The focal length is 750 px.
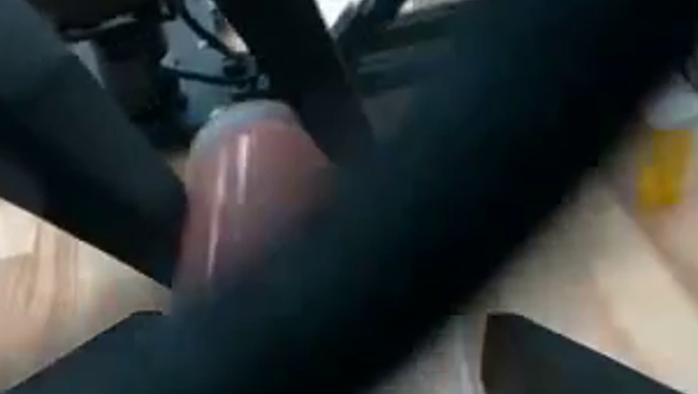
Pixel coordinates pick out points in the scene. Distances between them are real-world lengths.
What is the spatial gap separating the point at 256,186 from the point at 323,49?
0.116ft

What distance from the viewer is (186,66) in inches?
21.32

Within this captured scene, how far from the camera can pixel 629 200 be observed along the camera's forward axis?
45.4 centimetres

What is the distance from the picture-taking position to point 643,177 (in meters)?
0.449

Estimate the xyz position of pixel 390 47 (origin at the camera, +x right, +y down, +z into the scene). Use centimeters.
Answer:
(3.0, -11.2, 57.6)

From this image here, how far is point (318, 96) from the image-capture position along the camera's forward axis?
115mm

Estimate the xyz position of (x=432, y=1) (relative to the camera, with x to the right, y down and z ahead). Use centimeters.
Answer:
(6.6, -15.9, 62.8)

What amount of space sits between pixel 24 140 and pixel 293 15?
0.161 feet

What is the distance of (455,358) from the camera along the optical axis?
0.382 m

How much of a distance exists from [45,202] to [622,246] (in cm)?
36.2

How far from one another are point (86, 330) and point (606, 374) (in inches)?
15.26

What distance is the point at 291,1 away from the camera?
0.350 ft

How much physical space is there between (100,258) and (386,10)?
26.1 centimetres

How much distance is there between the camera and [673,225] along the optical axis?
0.434 meters

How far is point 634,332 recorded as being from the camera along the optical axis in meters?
0.382

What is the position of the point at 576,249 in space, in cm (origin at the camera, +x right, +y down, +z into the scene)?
(12.4, 2.9, 42.9)

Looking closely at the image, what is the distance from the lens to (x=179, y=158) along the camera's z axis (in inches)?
21.09

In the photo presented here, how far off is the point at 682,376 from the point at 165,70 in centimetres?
38.0
